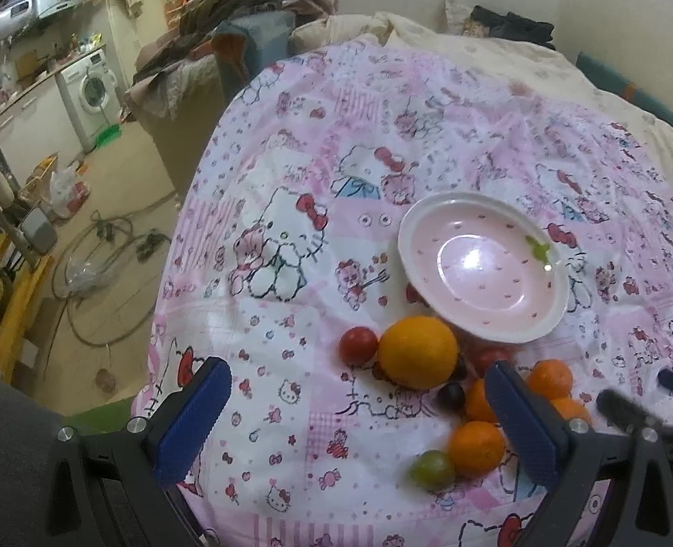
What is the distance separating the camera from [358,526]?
0.148 m

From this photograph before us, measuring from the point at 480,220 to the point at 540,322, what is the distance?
0.491ft

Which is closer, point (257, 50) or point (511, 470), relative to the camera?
point (511, 470)

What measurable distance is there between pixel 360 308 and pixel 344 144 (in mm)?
271

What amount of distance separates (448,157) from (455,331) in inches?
10.52

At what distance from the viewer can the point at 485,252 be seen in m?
0.311

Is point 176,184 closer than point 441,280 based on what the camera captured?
No

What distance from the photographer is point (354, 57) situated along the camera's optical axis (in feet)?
1.890

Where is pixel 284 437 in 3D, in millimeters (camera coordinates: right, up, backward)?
(-39, -116, -189)

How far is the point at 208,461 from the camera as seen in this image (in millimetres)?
173

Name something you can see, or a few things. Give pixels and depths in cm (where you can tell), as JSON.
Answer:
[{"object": "white washing machine", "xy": [93, 87]}, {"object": "pink cartoon-cat patterned sheet", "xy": [307, 168], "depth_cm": 36.0}, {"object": "counter", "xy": [24, 94]}, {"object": "cream quilt", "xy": [525, 69], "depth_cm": 79.6}, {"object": "beige floor", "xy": [126, 196], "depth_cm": 121.9}, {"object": "green basin", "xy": [107, 134]}]

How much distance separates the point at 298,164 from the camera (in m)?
0.362

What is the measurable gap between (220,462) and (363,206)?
0.947 ft

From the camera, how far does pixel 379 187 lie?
1.166 feet

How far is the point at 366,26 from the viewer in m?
0.736

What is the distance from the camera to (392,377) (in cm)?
21.2

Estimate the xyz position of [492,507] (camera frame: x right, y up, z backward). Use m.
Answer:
(0.110, -0.171, -0.145)

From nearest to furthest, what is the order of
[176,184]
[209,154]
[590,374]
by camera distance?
[590,374] < [209,154] < [176,184]
